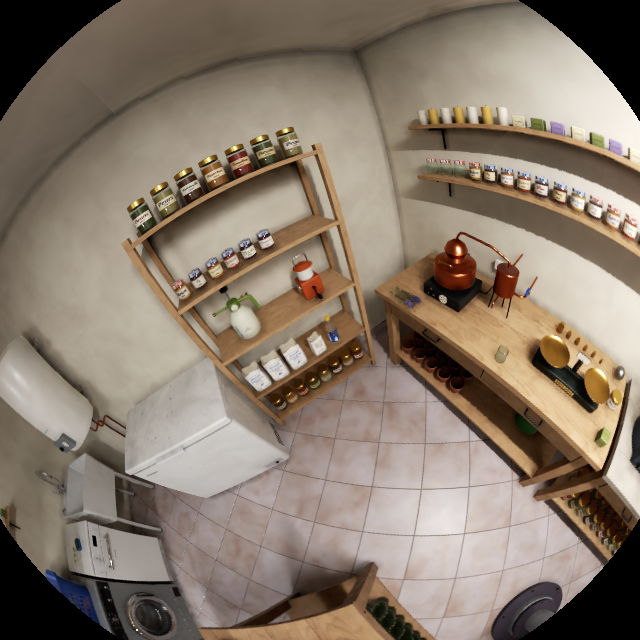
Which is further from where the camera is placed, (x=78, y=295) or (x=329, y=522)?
(x=329, y=522)

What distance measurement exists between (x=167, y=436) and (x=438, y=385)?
5.731 ft

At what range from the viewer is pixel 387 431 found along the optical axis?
1472 millimetres

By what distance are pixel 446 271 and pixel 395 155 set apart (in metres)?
0.93

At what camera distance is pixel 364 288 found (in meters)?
1.82

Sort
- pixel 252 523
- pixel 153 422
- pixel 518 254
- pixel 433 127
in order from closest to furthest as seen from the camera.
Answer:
pixel 433 127 → pixel 518 254 → pixel 153 422 → pixel 252 523

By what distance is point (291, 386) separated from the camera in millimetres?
1879

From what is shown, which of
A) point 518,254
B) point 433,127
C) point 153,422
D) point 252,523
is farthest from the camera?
point 252,523

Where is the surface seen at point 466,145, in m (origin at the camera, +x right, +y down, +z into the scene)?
(0.772, -0.919, 0.764)

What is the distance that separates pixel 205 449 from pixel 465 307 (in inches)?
64.39

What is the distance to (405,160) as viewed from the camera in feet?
3.90

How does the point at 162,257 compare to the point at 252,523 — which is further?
the point at 252,523

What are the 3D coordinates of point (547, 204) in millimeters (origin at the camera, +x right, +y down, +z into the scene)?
(915, -465, 492)

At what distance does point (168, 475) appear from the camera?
976 millimetres

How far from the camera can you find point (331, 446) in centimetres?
151.3

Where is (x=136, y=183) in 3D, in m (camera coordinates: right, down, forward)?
(-0.913, -0.679, 0.719)

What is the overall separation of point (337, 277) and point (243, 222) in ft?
2.20

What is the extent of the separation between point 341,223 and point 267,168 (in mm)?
471

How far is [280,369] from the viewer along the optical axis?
1.43m

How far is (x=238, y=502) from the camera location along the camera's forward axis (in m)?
1.30

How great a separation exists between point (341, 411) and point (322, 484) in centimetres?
60.5

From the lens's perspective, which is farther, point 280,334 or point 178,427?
point 280,334

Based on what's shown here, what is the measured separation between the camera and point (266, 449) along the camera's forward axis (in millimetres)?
1274
